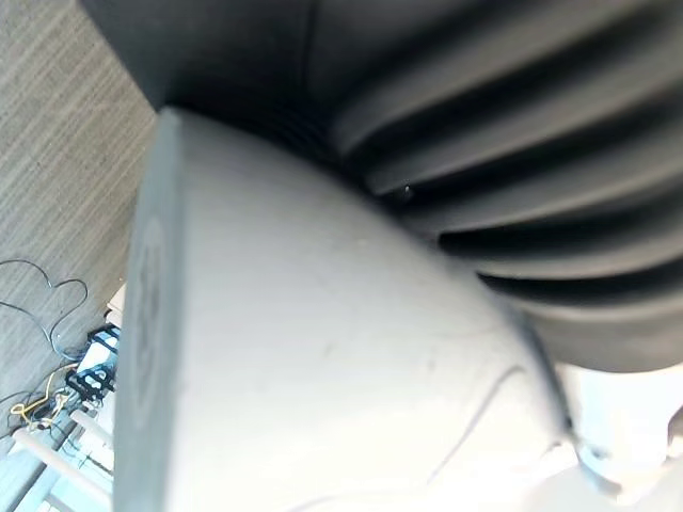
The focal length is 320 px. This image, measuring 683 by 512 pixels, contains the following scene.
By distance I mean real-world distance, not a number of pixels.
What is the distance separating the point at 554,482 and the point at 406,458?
0.056 metres

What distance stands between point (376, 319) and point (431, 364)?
0.015m

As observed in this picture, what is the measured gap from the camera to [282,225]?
0.060 meters

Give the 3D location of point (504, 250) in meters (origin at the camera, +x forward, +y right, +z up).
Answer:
(0.067, 0.031, 0.003)

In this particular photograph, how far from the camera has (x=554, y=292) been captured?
0.067 meters

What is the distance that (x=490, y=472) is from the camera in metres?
0.078

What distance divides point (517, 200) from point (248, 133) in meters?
0.054

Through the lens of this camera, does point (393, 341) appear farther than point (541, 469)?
No

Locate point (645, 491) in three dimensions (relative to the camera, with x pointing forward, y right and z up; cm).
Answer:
(8.6, 7.8, -6.0)

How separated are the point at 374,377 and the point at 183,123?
0.201 ft

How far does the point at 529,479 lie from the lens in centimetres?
8.5

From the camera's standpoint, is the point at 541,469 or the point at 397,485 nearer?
the point at 397,485

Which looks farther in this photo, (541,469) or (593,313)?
(541,469)

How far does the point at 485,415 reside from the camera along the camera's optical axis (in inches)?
2.79

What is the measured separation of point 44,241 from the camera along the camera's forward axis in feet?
3.259

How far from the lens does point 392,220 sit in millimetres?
71

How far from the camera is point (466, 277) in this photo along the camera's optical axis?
73 millimetres

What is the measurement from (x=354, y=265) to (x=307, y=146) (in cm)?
2.6

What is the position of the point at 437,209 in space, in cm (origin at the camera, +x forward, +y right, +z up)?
(6.7, 1.8, 1.2)

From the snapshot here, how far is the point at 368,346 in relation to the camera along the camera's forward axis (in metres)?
0.061

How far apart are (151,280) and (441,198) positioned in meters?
0.061
